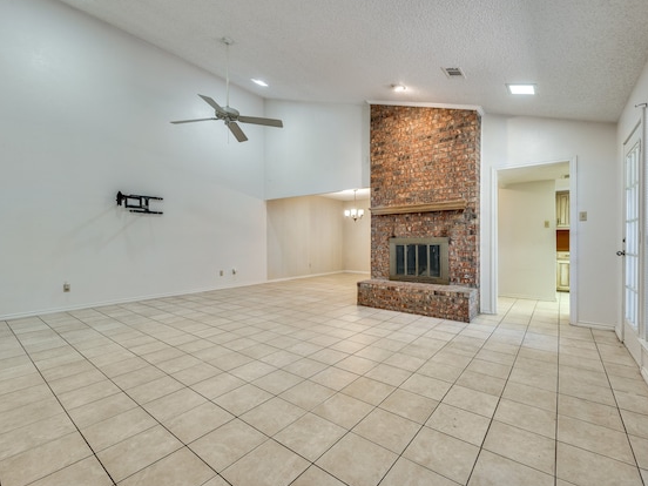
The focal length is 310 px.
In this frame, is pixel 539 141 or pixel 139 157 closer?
pixel 539 141

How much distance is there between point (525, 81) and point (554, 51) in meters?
0.76

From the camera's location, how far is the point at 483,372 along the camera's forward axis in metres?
2.63

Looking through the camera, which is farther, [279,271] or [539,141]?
[279,271]

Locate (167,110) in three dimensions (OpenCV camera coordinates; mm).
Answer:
(-3075, -2605, 6225)

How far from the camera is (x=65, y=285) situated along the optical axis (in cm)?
506

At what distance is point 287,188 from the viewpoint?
7.64 meters

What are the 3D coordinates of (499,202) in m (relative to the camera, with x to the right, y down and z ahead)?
(3.49, -0.80, 6.05)

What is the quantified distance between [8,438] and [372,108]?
6002 mm

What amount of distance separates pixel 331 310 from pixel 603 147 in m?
4.27

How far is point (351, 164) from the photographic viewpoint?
20.9ft

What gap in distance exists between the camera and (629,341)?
300 cm

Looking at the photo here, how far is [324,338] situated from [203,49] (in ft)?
16.7

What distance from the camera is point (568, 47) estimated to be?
2.41 m

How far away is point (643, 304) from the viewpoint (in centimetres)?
250

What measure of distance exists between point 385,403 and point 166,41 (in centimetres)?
667

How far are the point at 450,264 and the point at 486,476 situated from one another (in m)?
3.63

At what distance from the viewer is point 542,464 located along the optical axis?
155 centimetres

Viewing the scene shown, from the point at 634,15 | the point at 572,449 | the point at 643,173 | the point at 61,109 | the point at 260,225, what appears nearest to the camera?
the point at 572,449

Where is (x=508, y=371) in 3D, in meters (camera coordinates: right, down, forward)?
(1.60, 1.11, 2.64)

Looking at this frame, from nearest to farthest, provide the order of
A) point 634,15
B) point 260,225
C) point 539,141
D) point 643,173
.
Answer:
point 634,15 → point 643,173 → point 539,141 → point 260,225

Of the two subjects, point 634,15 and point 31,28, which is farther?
point 31,28

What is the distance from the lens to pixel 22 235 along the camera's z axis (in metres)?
4.69
